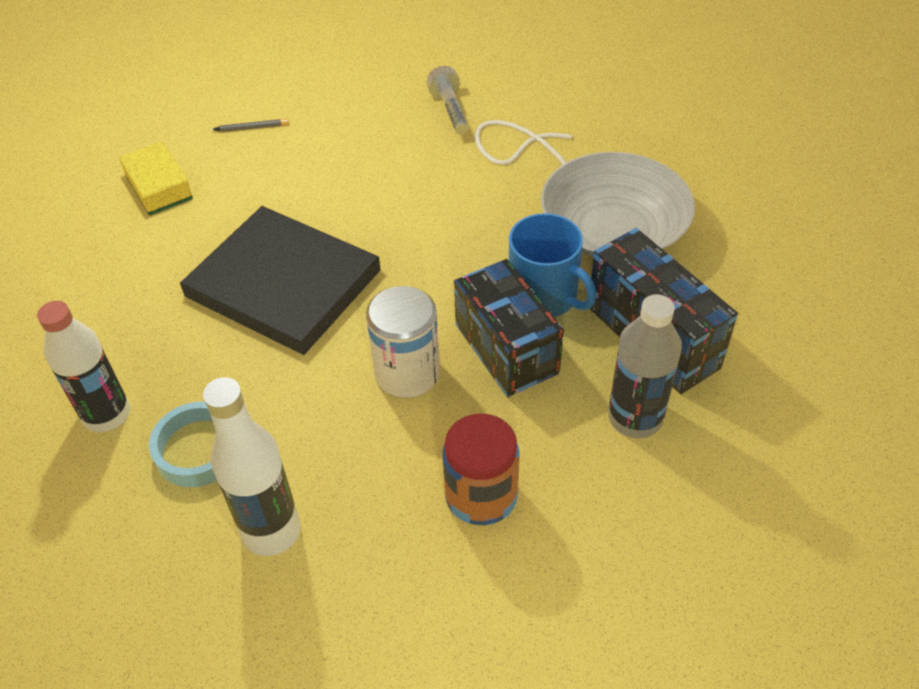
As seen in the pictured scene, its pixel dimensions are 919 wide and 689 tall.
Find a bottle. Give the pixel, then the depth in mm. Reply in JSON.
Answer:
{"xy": [645, 370], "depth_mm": 938}

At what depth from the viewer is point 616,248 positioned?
1.073m

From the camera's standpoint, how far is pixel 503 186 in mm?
1288

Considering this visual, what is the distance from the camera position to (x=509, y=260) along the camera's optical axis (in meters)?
1.112

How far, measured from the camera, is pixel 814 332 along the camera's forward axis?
111.6 cm

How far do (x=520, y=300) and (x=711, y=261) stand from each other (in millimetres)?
286

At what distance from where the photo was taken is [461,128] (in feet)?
4.355

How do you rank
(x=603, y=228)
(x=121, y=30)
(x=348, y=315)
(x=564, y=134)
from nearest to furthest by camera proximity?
(x=348, y=315) < (x=603, y=228) < (x=564, y=134) < (x=121, y=30)

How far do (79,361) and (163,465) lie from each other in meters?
0.135

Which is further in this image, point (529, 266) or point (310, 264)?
point (310, 264)

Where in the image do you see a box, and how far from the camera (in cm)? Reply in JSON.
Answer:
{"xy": [282, 278], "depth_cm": 115.4}

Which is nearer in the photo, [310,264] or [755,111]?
[310,264]

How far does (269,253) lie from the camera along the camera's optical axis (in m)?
1.181

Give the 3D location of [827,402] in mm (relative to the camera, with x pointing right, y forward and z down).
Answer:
(401, 1053, 63)

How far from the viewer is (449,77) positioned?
1382 millimetres

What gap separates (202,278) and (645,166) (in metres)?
0.576

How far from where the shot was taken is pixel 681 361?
1.030 m

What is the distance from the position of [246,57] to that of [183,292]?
0.498 meters

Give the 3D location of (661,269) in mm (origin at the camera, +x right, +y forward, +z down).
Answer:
(221, 1051, -82)
